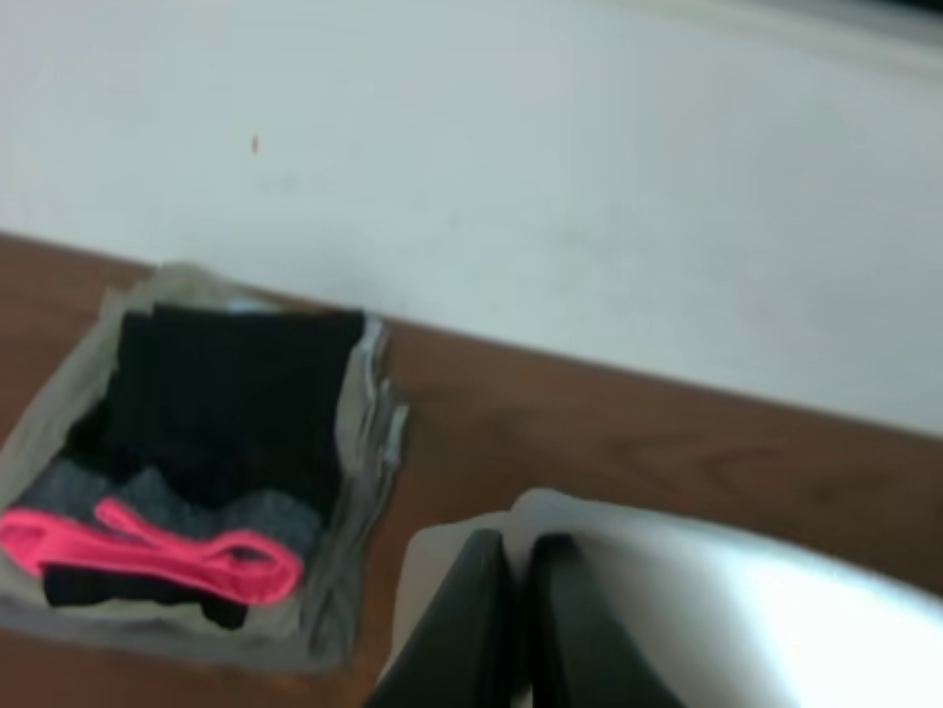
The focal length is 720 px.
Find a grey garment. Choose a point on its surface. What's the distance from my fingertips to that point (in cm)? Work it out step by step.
Where the fingertips would meet: at (517, 564), depth ≈ 9.5 cm
Grey garment: at (65, 493), depth ≈ 44.6 cm
Ahead = object depth - fingertip depth = 44.6 - 9.5 = 35.1 cm
Right of the fingertips ≈ -28.6 cm
Down from the fingertips ≈ 8.2 cm
Straight-line distance = sqrt(ahead^2 + right^2 + down^2) = sqrt(35.1^2 + (-28.6)^2 + 8.2^2) = 46.0 cm
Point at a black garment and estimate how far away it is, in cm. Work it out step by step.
Location: (76, 587)
Edge pixels: (42, 582), (244, 610)
Apparent size = sqrt((244 - 42)^2 + (610 - 582)^2) = 204 px
Real size ≈ 12.2 cm
Distance from the camera = focal length * real size / apparent size = 720 * 12.2 / 204 = 43.1 cm
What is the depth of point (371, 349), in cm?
60.4
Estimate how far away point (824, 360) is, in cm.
70.8
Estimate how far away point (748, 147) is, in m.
0.56
